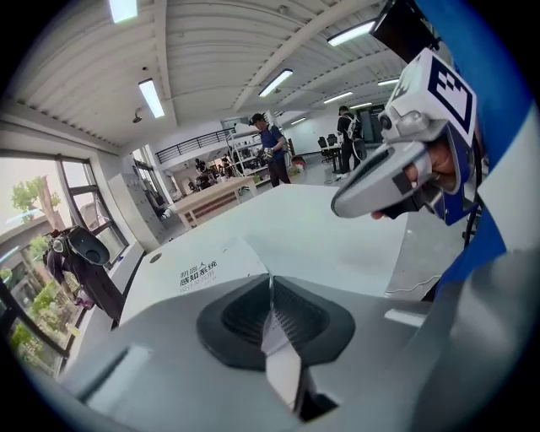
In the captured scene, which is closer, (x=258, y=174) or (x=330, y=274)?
(x=330, y=274)

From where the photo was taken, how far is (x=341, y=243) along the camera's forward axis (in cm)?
22.7

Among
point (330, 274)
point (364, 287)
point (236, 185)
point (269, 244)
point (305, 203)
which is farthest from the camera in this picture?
point (236, 185)

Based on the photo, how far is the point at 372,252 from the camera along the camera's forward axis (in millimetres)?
180

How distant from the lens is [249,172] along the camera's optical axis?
12.833 ft

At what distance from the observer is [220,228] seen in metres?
0.446

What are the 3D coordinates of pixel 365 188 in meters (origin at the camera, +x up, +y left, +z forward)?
(0.025, -0.092, 0.101)

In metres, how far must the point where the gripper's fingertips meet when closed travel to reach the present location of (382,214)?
0.152

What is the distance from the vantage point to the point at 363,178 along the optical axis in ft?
0.351

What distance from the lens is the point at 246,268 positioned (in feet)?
0.758

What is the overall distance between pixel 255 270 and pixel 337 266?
14.3cm

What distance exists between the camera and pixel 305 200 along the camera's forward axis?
45.3cm

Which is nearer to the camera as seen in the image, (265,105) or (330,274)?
(330,274)

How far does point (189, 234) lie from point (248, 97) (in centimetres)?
405.3

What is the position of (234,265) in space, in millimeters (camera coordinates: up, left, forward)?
(-105, 70, 248)

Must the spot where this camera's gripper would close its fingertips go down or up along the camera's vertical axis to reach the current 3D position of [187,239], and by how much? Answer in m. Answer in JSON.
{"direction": "down", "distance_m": 0.042}

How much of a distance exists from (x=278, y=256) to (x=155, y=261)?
44.2 centimetres

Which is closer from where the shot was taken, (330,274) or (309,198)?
(330,274)

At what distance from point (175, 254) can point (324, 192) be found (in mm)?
584

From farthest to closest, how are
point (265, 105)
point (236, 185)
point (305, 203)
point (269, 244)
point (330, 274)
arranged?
point (265, 105) > point (236, 185) > point (305, 203) > point (269, 244) > point (330, 274)

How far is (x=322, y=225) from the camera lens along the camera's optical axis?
295 mm

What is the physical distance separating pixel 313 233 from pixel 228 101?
177.17 inches

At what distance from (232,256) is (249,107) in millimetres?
5109

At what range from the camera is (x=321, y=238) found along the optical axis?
0.850 ft

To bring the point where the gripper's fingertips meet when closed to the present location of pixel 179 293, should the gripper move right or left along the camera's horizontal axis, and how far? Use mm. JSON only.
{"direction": "left", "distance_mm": 191}

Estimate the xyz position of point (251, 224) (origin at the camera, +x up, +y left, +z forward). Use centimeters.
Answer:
(-3.0, 5.2, 40.9)

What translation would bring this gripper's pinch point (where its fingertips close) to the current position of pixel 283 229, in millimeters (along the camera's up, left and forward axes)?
(13, -32, 221)
